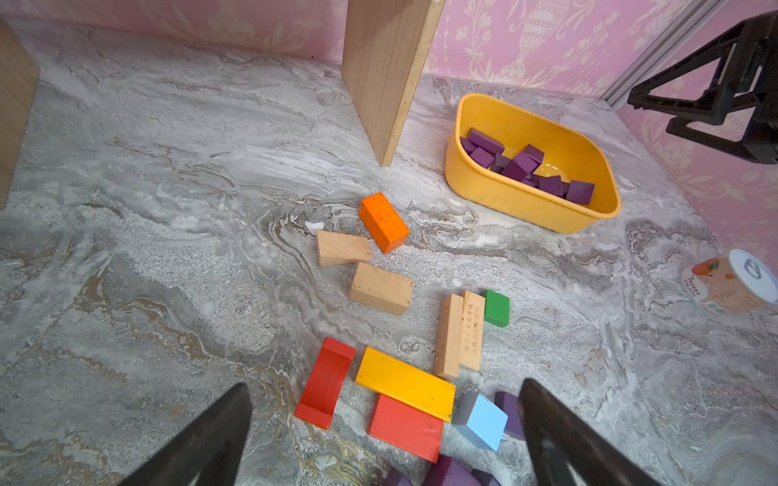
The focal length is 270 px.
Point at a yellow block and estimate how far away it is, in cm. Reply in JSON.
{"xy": [387, 377], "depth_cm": 24.3}
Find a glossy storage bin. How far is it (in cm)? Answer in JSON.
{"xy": [576, 160], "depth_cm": 45.0}
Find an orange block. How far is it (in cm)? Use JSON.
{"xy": [379, 216], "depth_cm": 30.8}
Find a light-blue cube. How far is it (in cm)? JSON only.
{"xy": [479, 420], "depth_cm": 23.0}
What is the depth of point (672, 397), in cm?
32.2
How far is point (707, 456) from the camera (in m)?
0.298
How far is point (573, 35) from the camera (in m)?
0.566
